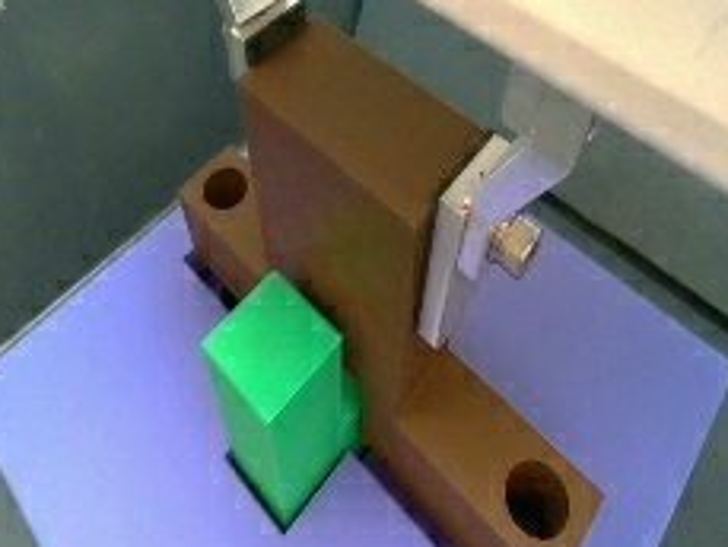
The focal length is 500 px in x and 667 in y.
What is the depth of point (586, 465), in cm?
18.5
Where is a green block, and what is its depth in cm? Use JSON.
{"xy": [274, 367], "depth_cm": 14.3}
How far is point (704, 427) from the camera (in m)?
0.190
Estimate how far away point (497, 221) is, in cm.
10.5
